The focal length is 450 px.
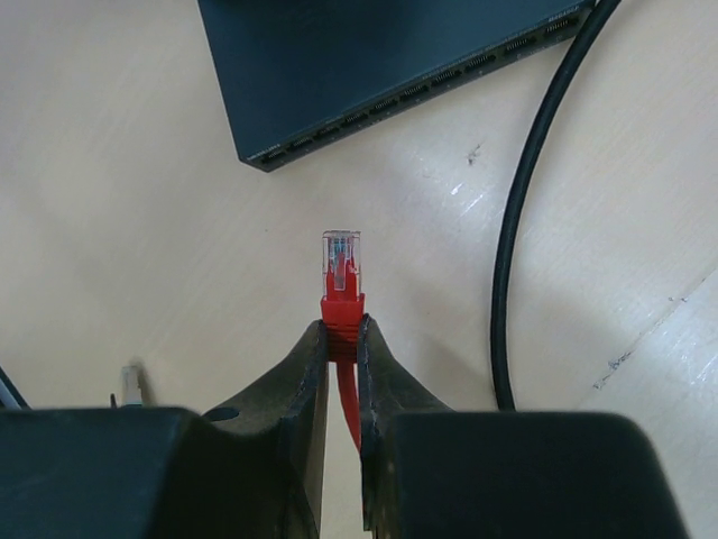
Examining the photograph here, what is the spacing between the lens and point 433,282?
199 millimetres

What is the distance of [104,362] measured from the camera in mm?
268

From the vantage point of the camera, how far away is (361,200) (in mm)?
211

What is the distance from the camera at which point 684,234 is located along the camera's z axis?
167mm

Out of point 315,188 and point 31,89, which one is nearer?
point 315,188

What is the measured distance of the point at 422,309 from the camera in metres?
0.20

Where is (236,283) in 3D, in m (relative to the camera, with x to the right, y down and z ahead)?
(-0.066, 0.006, 0.235)

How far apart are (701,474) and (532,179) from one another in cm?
12.9

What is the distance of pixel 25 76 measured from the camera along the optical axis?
0.29 meters

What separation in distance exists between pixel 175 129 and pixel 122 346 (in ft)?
0.43

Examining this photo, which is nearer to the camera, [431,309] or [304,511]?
[304,511]

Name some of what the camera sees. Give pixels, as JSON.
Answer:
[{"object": "black cable", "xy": [511, 225]}, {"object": "clear plug", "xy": [341, 265]}]

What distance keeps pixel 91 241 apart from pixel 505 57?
254 millimetres

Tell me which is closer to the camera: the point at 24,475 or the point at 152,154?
the point at 24,475

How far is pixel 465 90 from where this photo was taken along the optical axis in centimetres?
19.5

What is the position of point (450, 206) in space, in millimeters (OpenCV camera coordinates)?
(40, -30, 197)

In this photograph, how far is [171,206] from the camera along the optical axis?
0.823 ft

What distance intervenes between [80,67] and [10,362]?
0.657 ft
